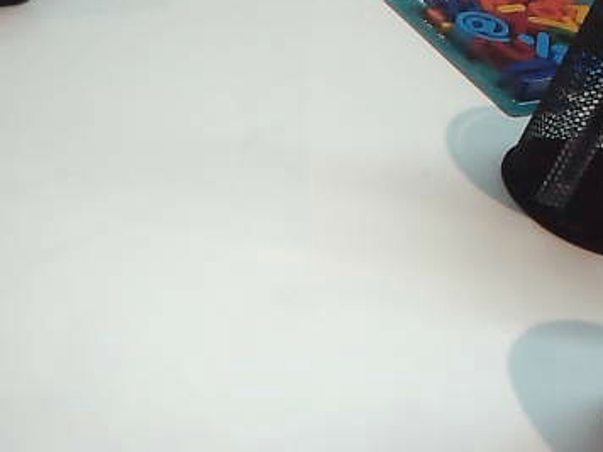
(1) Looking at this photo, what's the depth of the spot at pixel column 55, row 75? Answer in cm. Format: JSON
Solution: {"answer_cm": 35.1}
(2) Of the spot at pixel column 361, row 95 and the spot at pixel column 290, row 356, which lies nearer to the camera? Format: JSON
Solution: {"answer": "spot at pixel column 290, row 356"}
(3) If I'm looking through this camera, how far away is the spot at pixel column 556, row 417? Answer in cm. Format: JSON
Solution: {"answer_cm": 27.2}
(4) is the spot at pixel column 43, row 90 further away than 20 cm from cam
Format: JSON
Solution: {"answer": true}
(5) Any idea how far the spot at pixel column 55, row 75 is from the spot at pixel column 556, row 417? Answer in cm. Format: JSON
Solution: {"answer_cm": 25.6}
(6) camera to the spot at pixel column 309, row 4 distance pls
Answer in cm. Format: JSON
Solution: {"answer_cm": 46.2}
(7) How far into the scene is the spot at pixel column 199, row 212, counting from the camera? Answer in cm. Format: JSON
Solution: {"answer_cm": 30.5}
